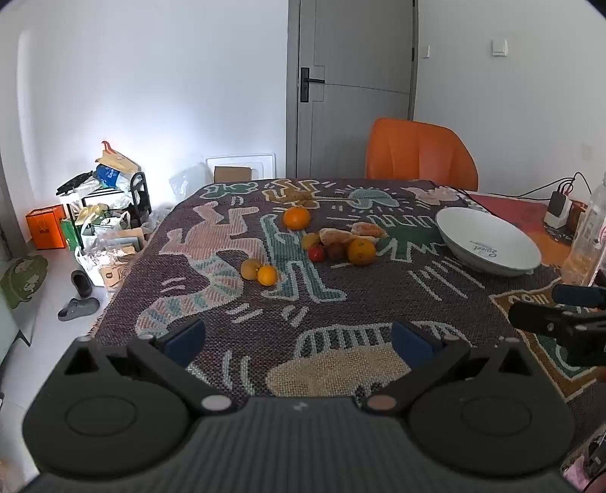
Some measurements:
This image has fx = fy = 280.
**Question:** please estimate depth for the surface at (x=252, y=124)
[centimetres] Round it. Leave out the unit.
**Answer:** 166

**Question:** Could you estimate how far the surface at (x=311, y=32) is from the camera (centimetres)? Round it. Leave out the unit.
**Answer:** 137

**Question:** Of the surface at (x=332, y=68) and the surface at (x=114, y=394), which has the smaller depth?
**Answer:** surface at (x=114, y=394)

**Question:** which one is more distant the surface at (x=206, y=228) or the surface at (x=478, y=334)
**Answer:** surface at (x=206, y=228)

